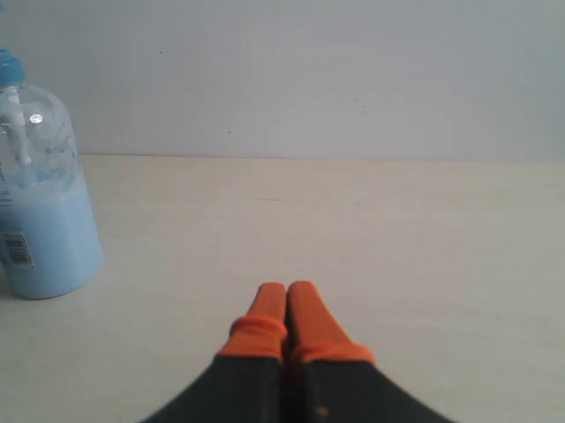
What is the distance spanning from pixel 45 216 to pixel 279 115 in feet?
1.281

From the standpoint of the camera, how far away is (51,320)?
0.387 m

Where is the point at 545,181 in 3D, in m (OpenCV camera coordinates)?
(0.384, -0.019, 0.639)

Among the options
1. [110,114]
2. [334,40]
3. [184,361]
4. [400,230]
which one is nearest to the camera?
[184,361]

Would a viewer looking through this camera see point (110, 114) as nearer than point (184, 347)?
No

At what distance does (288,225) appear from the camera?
528mm

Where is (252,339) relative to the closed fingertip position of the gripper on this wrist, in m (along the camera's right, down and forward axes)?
(-0.007, -0.005, -0.034)

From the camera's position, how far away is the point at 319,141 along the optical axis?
69.9cm

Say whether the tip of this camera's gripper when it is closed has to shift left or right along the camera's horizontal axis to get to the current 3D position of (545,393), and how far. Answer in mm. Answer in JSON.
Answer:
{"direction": "right", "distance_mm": 194}

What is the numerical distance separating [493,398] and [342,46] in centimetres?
47.6

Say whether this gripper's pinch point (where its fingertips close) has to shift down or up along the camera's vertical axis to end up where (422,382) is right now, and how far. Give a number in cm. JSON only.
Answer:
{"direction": "down", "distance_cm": 10.9}

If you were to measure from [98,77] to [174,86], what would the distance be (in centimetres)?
11.6

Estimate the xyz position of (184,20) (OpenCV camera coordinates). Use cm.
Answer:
(-13.6, -24.5, 61.9)

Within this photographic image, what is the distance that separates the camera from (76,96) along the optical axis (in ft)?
2.249

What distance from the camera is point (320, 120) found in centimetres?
68.1

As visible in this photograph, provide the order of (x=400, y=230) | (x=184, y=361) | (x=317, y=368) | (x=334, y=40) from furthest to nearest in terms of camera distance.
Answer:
(x=334, y=40) → (x=400, y=230) → (x=184, y=361) → (x=317, y=368)

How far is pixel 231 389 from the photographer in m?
0.069

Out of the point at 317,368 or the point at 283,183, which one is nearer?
the point at 317,368

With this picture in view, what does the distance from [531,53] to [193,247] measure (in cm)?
53.2

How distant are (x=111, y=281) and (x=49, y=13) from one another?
16.73 inches

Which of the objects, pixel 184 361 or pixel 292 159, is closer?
pixel 184 361

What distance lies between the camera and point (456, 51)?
0.619m

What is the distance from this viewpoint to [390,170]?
0.669 metres

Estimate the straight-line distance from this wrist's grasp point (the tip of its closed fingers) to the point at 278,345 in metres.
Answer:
0.031

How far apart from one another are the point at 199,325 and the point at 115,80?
0.446 metres

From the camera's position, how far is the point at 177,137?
2.329 ft

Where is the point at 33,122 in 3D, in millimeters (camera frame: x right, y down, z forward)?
(-200, -58, 356)
